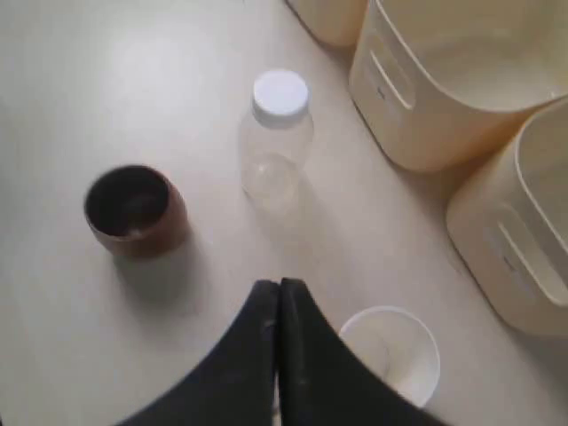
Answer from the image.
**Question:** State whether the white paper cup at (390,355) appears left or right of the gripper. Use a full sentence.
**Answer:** With respect to the fingers, the white paper cup at (390,355) is located on the right.

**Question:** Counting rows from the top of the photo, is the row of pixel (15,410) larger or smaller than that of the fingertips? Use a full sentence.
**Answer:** The row number is larger for pixel (15,410).

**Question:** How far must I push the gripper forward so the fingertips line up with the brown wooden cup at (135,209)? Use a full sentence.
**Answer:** Only counting the approach direction, the brown wooden cup at (135,209) is forward of the fingertip plane by 25.4 centimeters.

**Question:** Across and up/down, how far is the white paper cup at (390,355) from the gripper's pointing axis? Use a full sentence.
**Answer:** The in-plane displacement from the gripper axis to the white paper cup at (390,355) amounts to 9.6 centimeters to the right and 18.9 centimeters down.

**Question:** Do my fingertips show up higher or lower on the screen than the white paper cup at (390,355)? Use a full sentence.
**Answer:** The fingertips are higher in the photo.

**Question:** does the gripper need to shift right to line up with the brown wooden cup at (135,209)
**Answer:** no

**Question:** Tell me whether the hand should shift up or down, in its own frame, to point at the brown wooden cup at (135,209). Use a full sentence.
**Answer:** In the gripper's frame, the vertical direction toward the brown wooden cup at (135,209) is down.

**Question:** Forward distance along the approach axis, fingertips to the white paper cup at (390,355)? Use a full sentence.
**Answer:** Only counting the approach direction, the white paper cup at (390,355) is forward of the fingertip plane by 20.3 centimeters.

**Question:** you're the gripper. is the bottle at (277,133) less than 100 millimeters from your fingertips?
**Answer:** no

